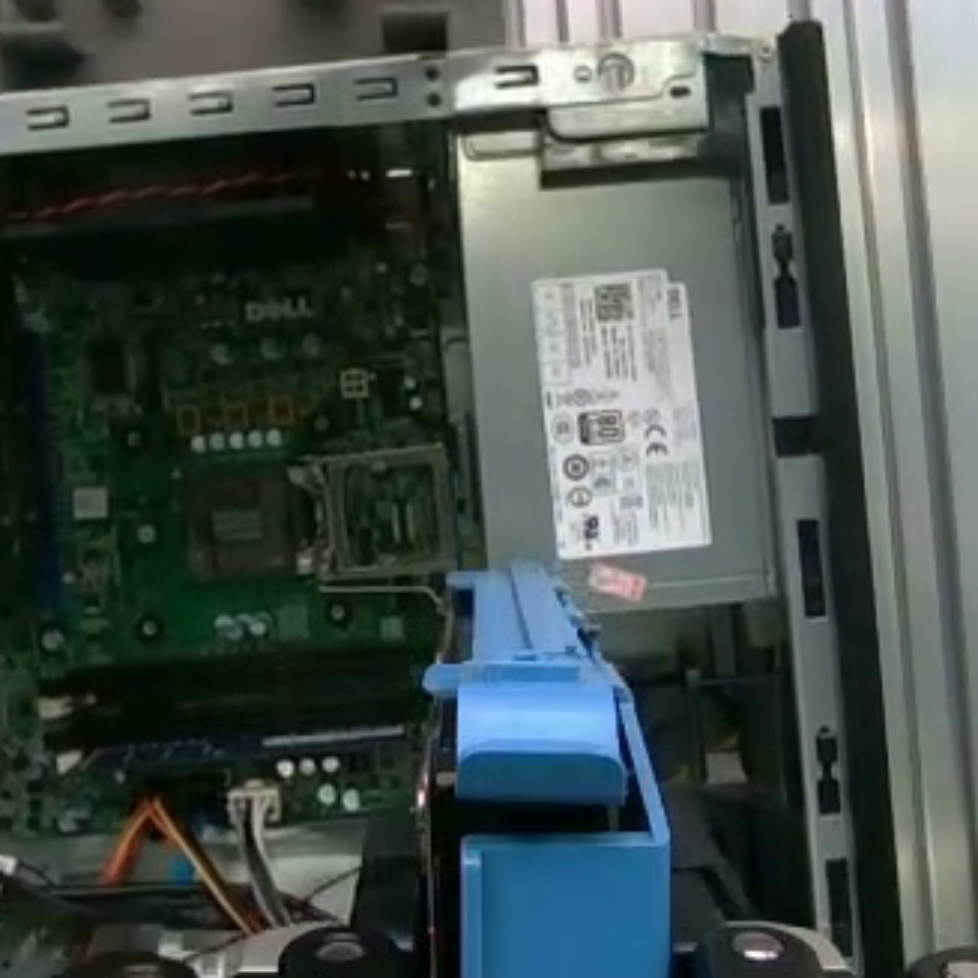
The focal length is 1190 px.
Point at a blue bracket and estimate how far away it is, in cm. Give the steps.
Location: (560, 907)
Endpoints: (461, 846), (666, 828)
Apparent size = √((666 − 461)² + (846 − 828)²) = 206 px
Real size ≈ 2.2 cm
Distance from the camera = focal length × real size / apparent size = 1190 × 2.2 / 206 = 12.7 cm
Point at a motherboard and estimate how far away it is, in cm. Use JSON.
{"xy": [163, 506], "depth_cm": 46.8}
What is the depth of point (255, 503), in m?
0.47
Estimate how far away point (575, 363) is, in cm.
32.9
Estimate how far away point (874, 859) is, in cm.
31.5
